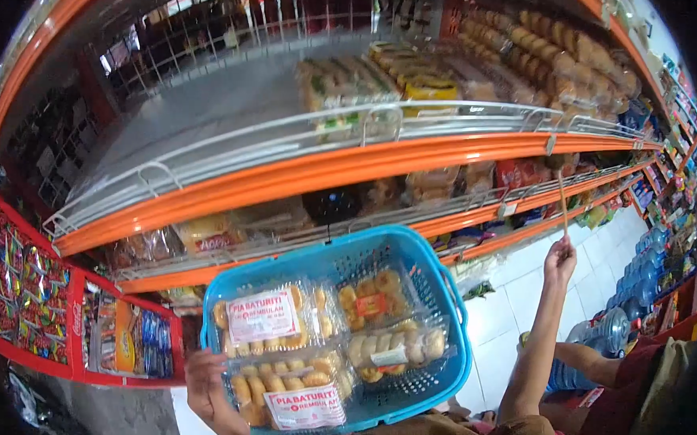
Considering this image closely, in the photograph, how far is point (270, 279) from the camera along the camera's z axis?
400 millimetres

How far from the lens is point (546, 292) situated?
1.029 feet

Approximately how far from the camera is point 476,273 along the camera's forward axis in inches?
31.75

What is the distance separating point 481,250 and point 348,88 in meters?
0.78

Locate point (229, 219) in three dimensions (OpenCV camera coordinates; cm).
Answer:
(-17.2, 0.3, 32.6)

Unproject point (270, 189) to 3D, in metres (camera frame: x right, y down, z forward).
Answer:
(-0.080, -0.029, 0.242)

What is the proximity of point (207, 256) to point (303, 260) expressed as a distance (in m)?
0.17

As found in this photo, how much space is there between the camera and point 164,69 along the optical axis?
0.41m

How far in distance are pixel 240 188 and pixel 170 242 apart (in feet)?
0.80

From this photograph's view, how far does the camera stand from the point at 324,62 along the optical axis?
0.25 metres

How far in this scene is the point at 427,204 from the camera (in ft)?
1.31

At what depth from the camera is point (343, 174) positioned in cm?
25.3

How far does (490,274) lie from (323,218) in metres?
0.79

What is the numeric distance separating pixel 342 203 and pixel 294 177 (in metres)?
0.15

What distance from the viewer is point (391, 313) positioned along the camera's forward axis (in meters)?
0.41

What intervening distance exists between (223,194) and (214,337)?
24.4 centimetres

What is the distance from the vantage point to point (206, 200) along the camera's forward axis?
227 mm

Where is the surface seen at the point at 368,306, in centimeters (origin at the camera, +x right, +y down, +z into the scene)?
(3.8, 16.3, 42.6)

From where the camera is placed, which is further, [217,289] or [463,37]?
[463,37]
